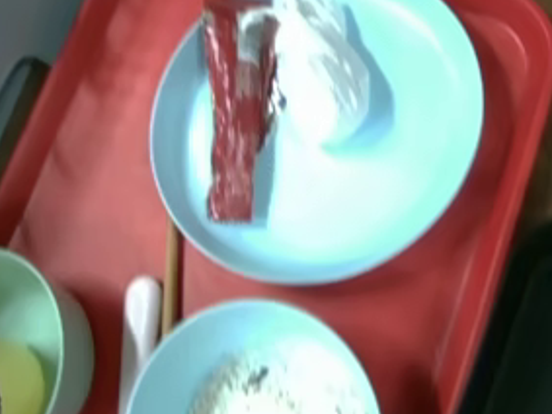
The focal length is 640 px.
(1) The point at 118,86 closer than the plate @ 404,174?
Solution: No
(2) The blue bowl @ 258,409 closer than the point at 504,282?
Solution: No
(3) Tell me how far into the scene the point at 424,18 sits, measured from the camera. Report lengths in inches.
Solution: Approx. 12.9 inches
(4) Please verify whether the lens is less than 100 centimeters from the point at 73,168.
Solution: Yes
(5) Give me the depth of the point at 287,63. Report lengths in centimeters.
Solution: Approx. 35.2 centimeters
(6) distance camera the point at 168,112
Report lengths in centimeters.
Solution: Approx. 37.1 centimeters
